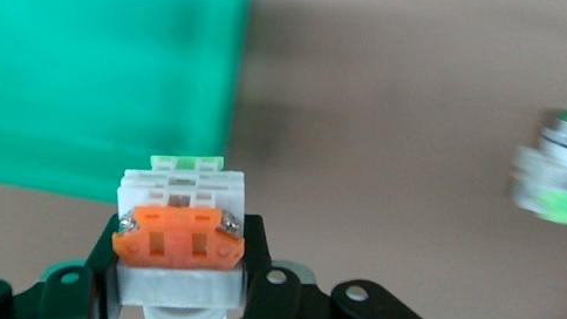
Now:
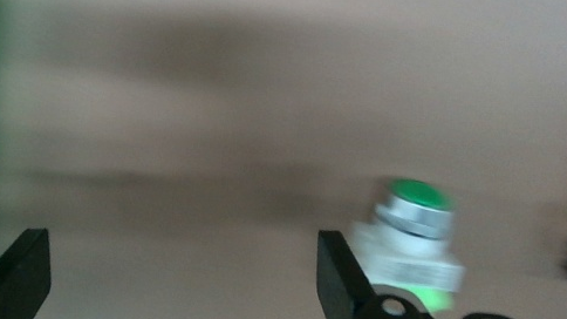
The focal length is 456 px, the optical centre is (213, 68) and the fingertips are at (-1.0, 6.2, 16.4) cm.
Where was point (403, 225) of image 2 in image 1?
out of view
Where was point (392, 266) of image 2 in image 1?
[561, 177]
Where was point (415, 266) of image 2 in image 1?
out of view
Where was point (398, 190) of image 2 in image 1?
[563, 116]
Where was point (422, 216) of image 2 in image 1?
out of view
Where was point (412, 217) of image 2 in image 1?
out of view
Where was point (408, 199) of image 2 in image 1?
out of view
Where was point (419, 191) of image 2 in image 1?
out of view
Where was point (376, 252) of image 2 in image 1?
[546, 167]
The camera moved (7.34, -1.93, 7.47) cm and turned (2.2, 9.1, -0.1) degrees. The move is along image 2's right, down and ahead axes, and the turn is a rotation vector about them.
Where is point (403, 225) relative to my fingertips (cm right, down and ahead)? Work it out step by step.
Same point in image 1: out of view, so can't triangulate
Depth by eye ≈ 21.1 cm
Right of the camera = (x − centre x) × depth ÷ focal length = (403 − 213) × 21.1 ÷ 456 = 8.8 cm
Down from the camera = (y − centre y) × depth ÷ focal length = (225 − 68) × 21.1 ÷ 456 = 7.3 cm
From the fingertips = (right, down, depth) − fingertips = (8.8, 7.3, 21.1) − (-1.0, 6.2, 16.4) = (9.8, 1.1, 4.7) cm
Between the fingers? no
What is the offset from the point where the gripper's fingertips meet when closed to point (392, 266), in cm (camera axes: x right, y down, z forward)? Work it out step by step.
Same point in image 1: (561, 177)
Lens distortion: small
Without the rotation = (561, 177) rotated by (-2.2, -9.1, 0.1) degrees = (460, 185)
Disparity in y = 185 − 266 = -81 px
Pixels from centre = 185 − 68 = 117 px
Depth = (focal length × move down − pixels from centre × move ahead) ÷ disparity = (456 × (-1.93) − 117 × 7.47) ÷ (-81) = (-880.08 − 873.99) ÷ (-81) = -1754.07 ÷ (-81) = 21.7 cm
Right of the camera ≈ 8.6 cm
Down from the camera ≈ 9.5 cm
From the fingertips = (right, down, depth) − fingertips = (8.6, 9.5, 21.7) − (-1.0, 6.2, 16.4) = (9.6, 3.3, 5.3) cm
Between the fingers? no
